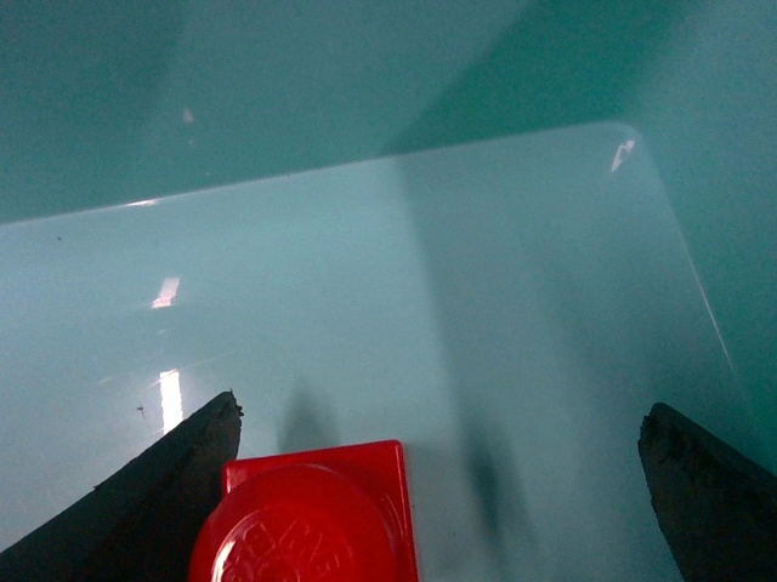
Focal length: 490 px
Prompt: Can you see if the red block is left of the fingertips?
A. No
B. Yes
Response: B.

